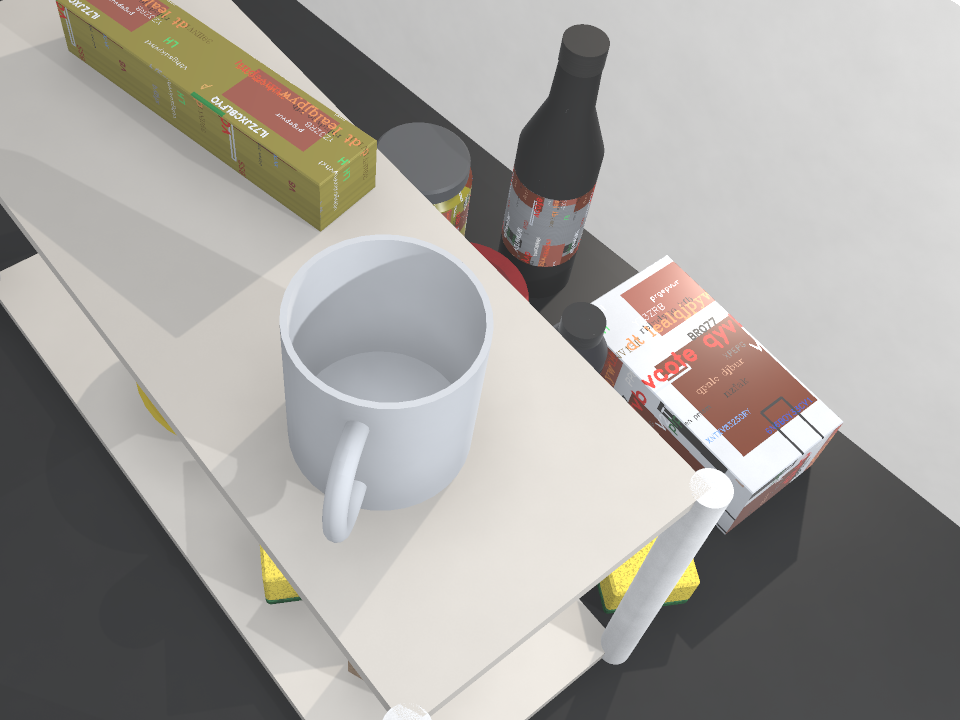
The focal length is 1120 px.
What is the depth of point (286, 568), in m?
0.493
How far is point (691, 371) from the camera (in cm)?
77.5
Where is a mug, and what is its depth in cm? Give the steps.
Position in the image: (382, 351)
Edge pixels: (379, 234), (400, 508)
Apparent size = √((400 − 379)² + (508 − 234)²) = 275 px
Actual size ≈ 12.4 cm
Depth = focal length × actual size / apparent size = 1120 × 12.4 / 275 = 50.5 cm
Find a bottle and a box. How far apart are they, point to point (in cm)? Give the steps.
Bottle: pixel (557, 167), depth ≈ 75.8 cm
Box: pixel (226, 103), depth ≈ 59.0 cm
Difference in the image plane ≈ 18.5 cm
Depth difference = 75.8 − 59.0 = 16.8 cm
Distance = √(difference in the image plane² + depth difference²) = √(18.5² + 16.8²) = 25.0 cm
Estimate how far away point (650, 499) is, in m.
0.530
